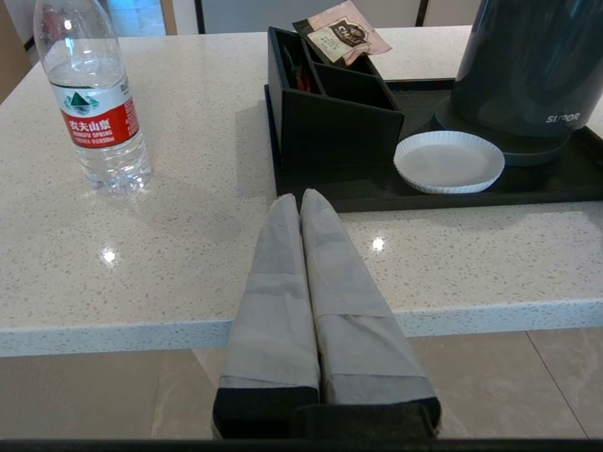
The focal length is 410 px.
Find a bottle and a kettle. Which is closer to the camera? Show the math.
Bottle: at (94, 107), depth: about 30.0 cm
Kettle: at (537, 63), depth: about 36.1 cm
Comparison: 30.0 < 36.1
Closer: bottle
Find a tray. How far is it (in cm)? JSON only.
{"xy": [487, 198], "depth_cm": 36.9}
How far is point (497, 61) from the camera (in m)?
0.383
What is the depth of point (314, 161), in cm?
40.2
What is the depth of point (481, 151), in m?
0.420
